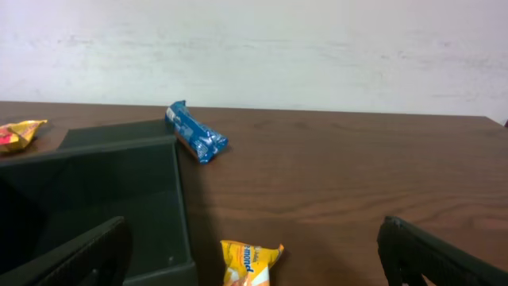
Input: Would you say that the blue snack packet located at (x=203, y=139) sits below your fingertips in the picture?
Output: no
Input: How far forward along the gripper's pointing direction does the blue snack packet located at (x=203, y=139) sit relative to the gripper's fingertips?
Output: 316 millimetres
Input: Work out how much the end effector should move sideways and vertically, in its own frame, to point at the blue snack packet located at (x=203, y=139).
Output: left: 81 millimetres / down: 101 millimetres
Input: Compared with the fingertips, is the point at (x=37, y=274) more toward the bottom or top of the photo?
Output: bottom
